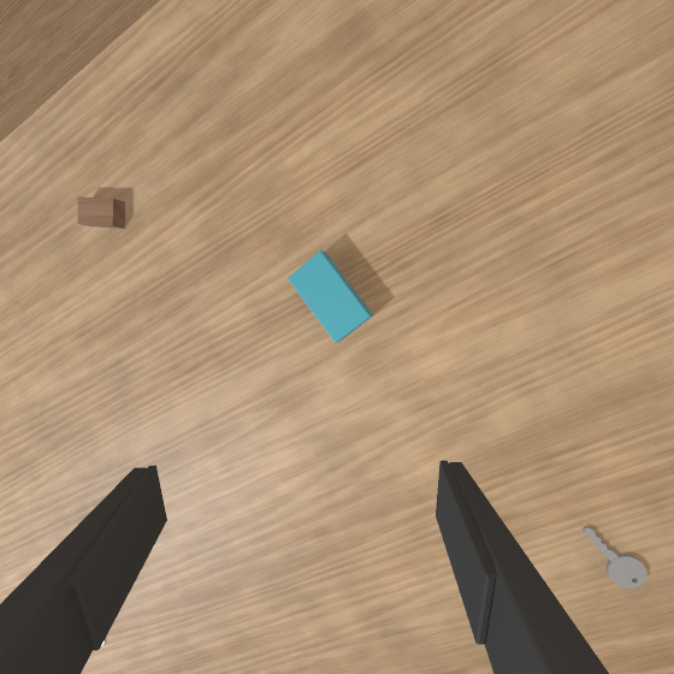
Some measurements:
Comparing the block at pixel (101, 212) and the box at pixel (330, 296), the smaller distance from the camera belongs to the box.
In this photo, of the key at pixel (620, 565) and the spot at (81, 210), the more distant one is the spot at (81, 210).
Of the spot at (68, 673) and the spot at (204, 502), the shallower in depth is the spot at (68, 673).
